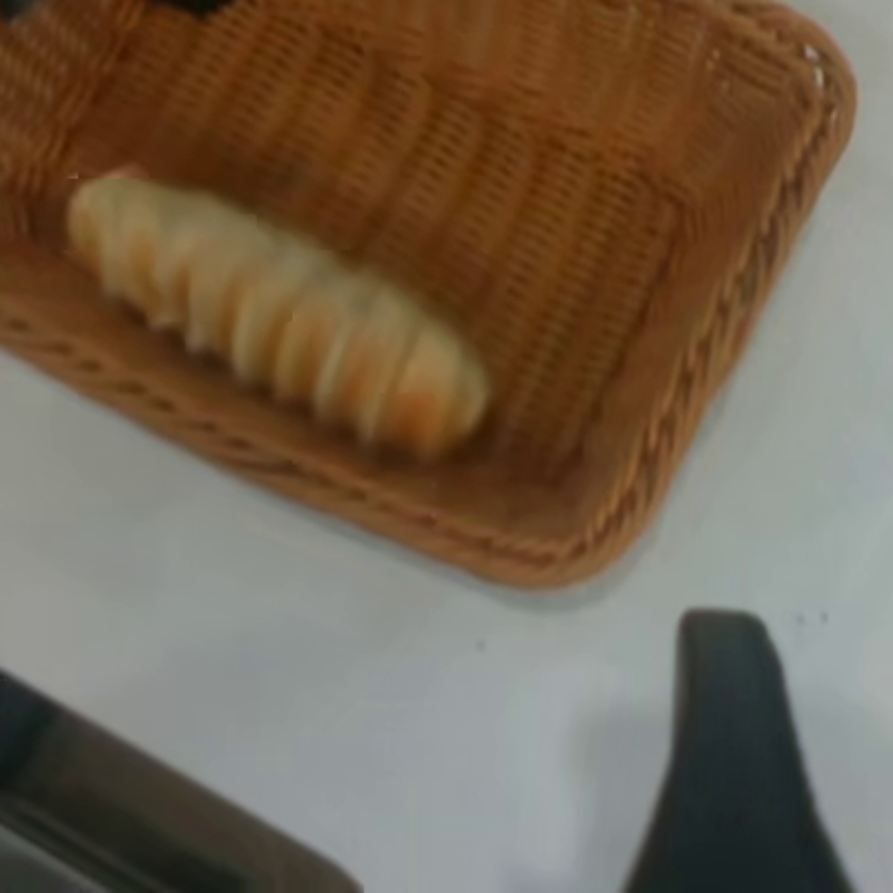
Q1. A tight bounding box around the bread at pixel (311,329) must grow to also include the wicker at pixel (490,90). Which side edge has to be pushed outward, the left or right one?
A1. right

Q2. Viewed upside down, would the bread at pixel (311,329) look higher in the photo than the wicker at pixel (490,90)?
A2. yes

Q3. Which side should I shove the bread at pixel (311,329) from, left or right, so it slides out of the frame across the more distant side edge?
A3. left

